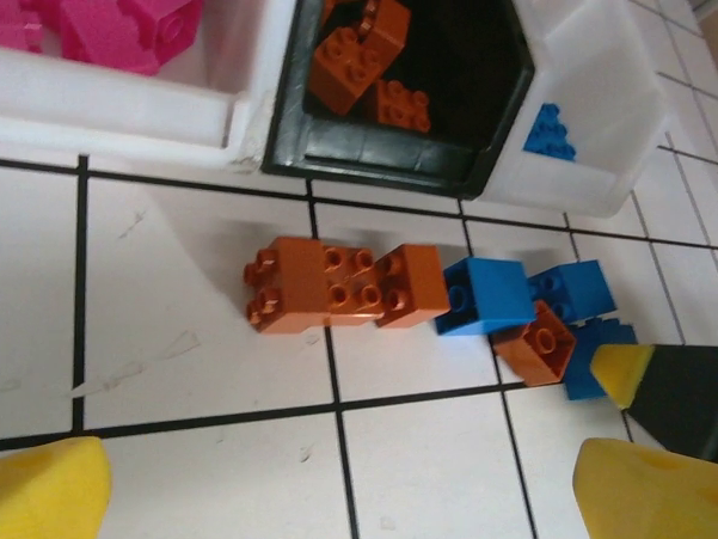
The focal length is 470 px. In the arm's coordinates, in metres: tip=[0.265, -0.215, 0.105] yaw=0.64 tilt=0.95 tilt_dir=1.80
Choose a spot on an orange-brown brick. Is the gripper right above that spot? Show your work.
Orange-brown brick: pixel (398, 106)
Going straight down, the gripper lands at: (209, 468)
Error right in the picture ≈ 0.074 m
Error up in the picture ≈ 0.180 m
Picture right, in the arm's axes = (cos(yaw), sin(yaw)) = (cos(0.64), sin(0.64)) = (0.802, 0.597)
Picture up, in the arm's axes = (-sin(yaw), cos(yaw)) = (-0.597, 0.802)
Move = error right × picture right + error up × picture up = 0.074 × (0.802, 0.597) + 0.180 × (-0.597, 0.802) = (-0.048, 0.189) m
Target = tip + move = (0.265, -0.215) + (-0.048, 0.189) = (0.217, -0.026) m
Length of the move = √((-0.048)² + 0.189²) = 0.195 m
Lined up (within 0.02 m)? 0.195 ≥ 0.02, so no
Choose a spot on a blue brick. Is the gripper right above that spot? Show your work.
Blue brick: pixel (572, 287)
Going straight down, the gripper lands at: (209, 468)
Error right in the picture ≈ 0.180 m
Error up in the picture ≈ 0.094 m
Picture right, in the arm's axes = (cos(yaw), sin(yaw)) = (cos(0.64), sin(0.64)) = (0.802, 0.597)
Picture up, in the arm's axes = (-sin(yaw), cos(yaw)) = (-0.597, 0.802)
Move = error right × picture right + error up × picture up = 0.180 × (0.802, 0.597) + 0.094 × (-0.597, 0.802) = (0.088, 0.183) m
Target = tip + move = (0.265, -0.215) + (0.088, 0.183) = (0.353, -0.032) m
Length of the move = √(0.088² + 0.183²) = 0.203 m
Lined up (within 0.02 m)? 0.203 ≥ 0.02, so no
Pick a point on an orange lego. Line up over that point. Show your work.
Orange lego: pixel (535, 349)
Going straight down, the gripper lands at: (209, 468)
Error right in the picture ≈ 0.158 m
Error up in the picture ≈ 0.060 m
Picture right, in the arm's axes = (cos(yaw), sin(yaw)) = (cos(0.64), sin(0.64)) = (0.802, 0.597)
Picture up, in the arm's axes = (-sin(yaw), cos(yaw)) = (-0.597, 0.802)
Move = error right × picture right + error up × picture up = 0.158 × (0.802, 0.597) + 0.060 × (-0.597, 0.802) = (0.091, 0.142) m
Target = tip + move = (0.265, -0.215) + (0.091, 0.142) = (0.356, -0.073) m
Length of the move = √(0.091² + 0.142²) = 0.169 m
Lined up already (within 0.02 m)? 0.169 ≥ 0.02, so no
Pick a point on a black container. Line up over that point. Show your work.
Black container: pixel (467, 56)
Going straight down, the gripper lands at: (209, 468)
Error right in the picture ≈ 0.098 m
Error up in the picture ≈ 0.200 m
Picture right, in the arm's axes = (cos(yaw), sin(yaw)) = (cos(0.64), sin(0.64)) = (0.802, 0.597)
Picture up, in the arm's axes = (-sin(yaw), cos(yaw)) = (-0.597, 0.802)
Move = error right × picture right + error up × picture up = 0.098 × (0.802, 0.597) + 0.200 × (-0.597, 0.802) = (-0.041, 0.219) m
Target = tip + move = (0.265, -0.215) + (-0.041, 0.219) = (0.224, 0.004) m
Length of the move = √((-0.041)² + 0.219²) = 0.223 m
Lined up already (within 0.02 m)? 0.223 ≥ 0.02, so no
